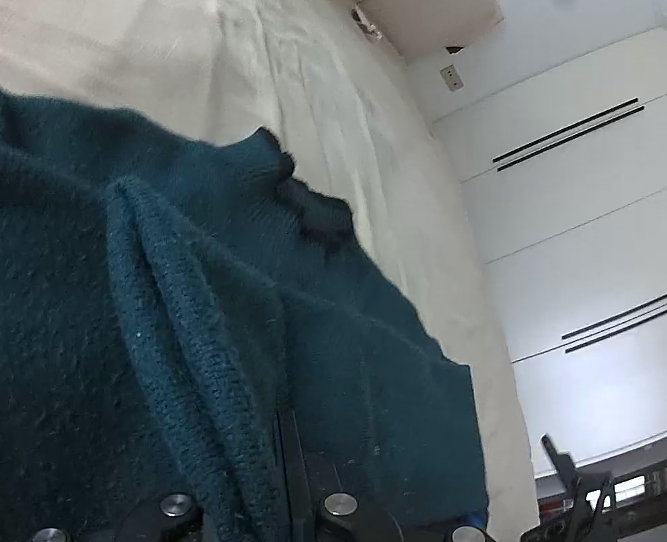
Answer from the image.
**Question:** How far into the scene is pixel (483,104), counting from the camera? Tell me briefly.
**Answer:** Its depth is about 2.3 m.

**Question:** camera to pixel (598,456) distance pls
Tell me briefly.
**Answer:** About 1.4 m.

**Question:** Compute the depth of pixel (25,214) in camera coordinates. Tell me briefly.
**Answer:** 0.1 m from the camera.

